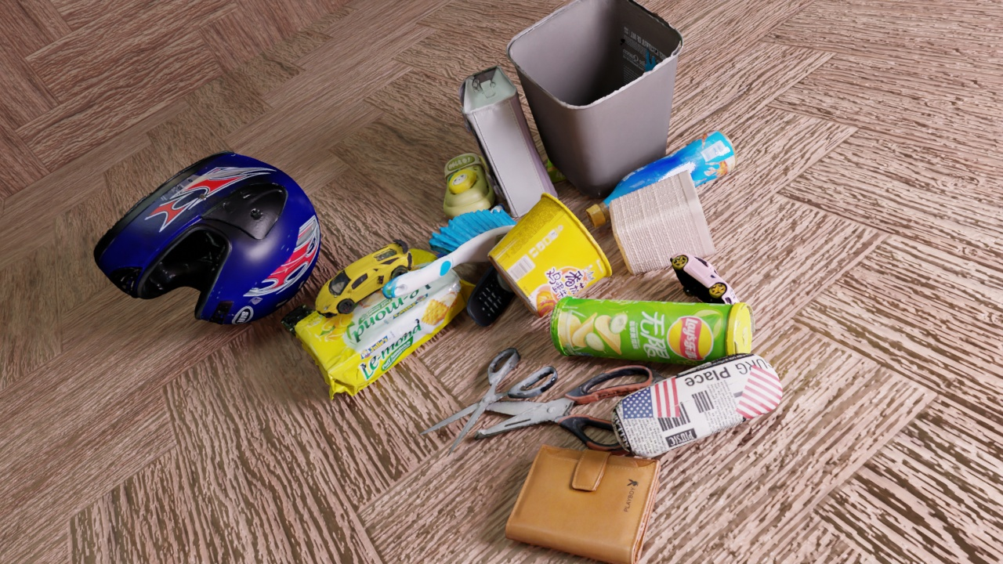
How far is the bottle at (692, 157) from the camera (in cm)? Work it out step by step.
Edges: (586, 211), (732, 147)
Real size across the view ≈ 22.5 cm
Size in pixels = √((732 - 586)² + (211 - 147)²) = 159 px
Focal length ≈ 720 px
Depth = focal length × real size / size in pixels = 720 × 22.5 / 159 = 101.9 cm
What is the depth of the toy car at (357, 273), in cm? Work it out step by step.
Edges: (317, 311), (409, 246)
Real size across the view ≈ 15.7 cm
Size in pixels = √((409 - 317)² + (311 - 246)²) = 113 px
Depth = focal length × real size / size in pixels = 720 × 15.7 / 113 = 100.0 cm
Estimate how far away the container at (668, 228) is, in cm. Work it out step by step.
Edges: (616, 241), (703, 211)
Real size across the view ≈ 11.9 cm
Size in pixels = √((703 - 616)² + (241 - 211)²) = 92 px
Depth = focal length × real size / size in pixels = 720 × 11.9 / 92 = 93.1 cm
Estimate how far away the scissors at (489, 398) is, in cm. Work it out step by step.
Edges: (451, 448), (556, 378)
Real size across the view ≈ 14.8 cm
Size in pixels = √((556 - 451)² + (448 - 378)²) = 126 px
Depth = focal length × real size / size in pixels = 720 × 14.8 / 126 = 84.6 cm
